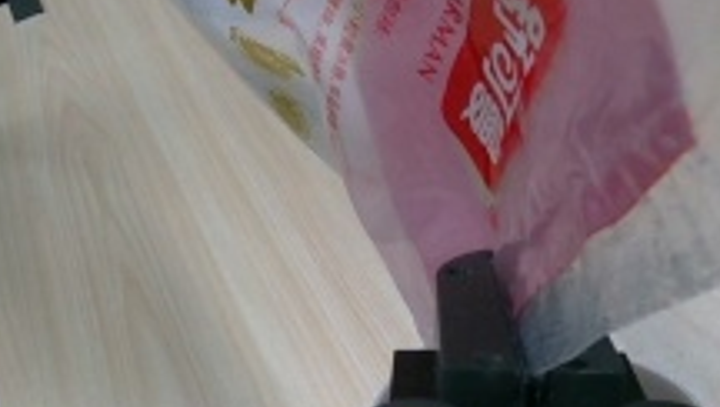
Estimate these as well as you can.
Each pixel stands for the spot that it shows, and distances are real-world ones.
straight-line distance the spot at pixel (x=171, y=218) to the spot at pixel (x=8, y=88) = 18.3 centimetres
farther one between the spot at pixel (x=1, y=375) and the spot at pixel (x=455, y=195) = the spot at pixel (x=1, y=375)
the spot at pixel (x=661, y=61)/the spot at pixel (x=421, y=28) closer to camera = the spot at pixel (x=661, y=61)
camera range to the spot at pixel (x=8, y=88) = 47.4 centimetres
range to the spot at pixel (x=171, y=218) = 36.3 centimetres
